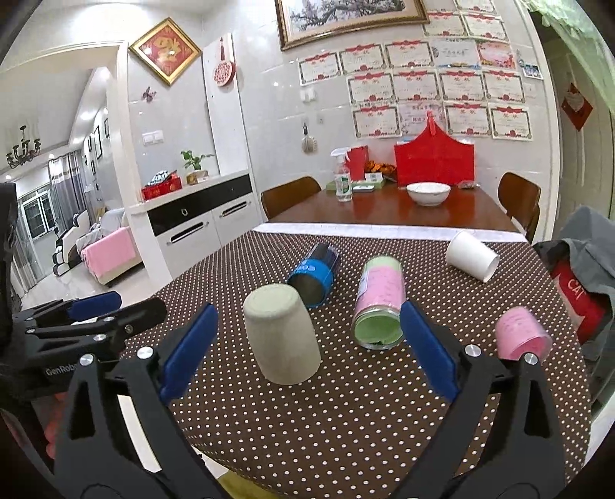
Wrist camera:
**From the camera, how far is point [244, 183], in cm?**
171.3 cm.

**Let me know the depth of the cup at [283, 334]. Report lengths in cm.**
21.6 cm.

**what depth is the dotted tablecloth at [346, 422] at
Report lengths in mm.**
182 mm.

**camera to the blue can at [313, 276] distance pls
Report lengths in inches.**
13.9 in.

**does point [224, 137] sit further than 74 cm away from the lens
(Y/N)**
Y.

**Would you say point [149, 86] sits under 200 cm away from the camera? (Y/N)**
Y.

